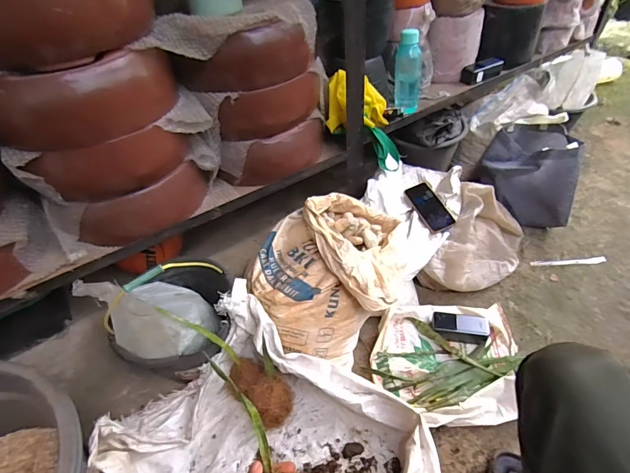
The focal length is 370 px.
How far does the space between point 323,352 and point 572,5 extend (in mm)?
1323

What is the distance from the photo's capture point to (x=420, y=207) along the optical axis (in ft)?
3.441

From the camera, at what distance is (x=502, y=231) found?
1.053 metres

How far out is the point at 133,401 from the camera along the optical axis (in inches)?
35.77

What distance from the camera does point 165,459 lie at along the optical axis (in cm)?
76.6

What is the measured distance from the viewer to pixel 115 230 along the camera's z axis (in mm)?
762

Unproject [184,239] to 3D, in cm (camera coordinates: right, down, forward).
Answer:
(-39.2, 1.0, 111.6)

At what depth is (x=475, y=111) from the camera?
1.247 m

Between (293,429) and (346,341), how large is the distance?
21.7 centimetres

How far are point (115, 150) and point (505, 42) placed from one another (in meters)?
1.167

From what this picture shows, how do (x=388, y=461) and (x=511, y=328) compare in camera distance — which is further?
(x=511, y=328)

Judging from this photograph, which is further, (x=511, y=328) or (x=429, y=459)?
(x=511, y=328)

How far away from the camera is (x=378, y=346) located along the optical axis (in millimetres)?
893

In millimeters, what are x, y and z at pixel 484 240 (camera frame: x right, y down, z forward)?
(476, 11, 1042)

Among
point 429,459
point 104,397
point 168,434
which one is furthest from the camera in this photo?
point 104,397

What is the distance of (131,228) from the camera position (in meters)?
0.773

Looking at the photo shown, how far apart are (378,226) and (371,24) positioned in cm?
51.3

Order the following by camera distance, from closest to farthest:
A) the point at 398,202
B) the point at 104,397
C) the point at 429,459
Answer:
the point at 429,459, the point at 104,397, the point at 398,202

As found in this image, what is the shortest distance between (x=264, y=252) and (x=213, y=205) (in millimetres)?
164

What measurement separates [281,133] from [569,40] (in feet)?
3.756

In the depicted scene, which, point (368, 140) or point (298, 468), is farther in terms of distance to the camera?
point (368, 140)

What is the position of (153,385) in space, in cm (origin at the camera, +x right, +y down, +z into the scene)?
(-40.6, 37.4, 93.4)

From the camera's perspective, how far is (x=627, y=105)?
1.526 metres
